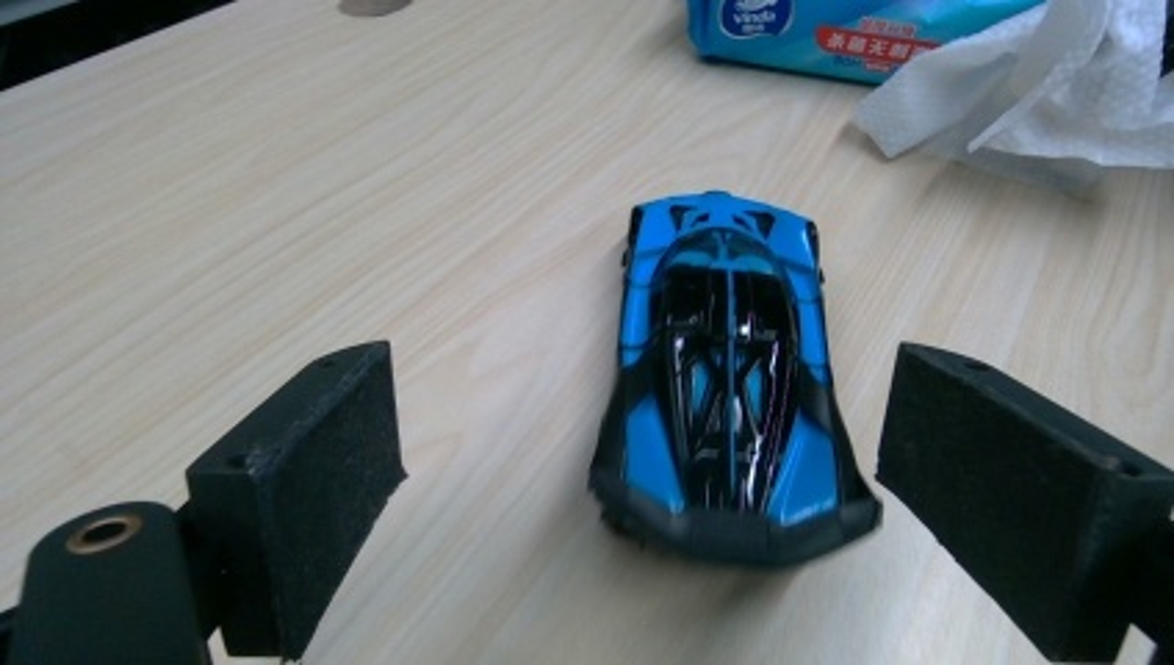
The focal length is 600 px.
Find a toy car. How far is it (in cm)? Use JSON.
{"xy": [726, 480], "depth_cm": 14.4}
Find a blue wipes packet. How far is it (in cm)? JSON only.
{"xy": [848, 40], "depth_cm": 29.0}
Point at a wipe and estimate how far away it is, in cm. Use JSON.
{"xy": [1036, 101], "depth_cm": 21.4}
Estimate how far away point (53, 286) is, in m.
0.236
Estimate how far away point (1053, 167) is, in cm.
25.1
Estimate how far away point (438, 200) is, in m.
0.263
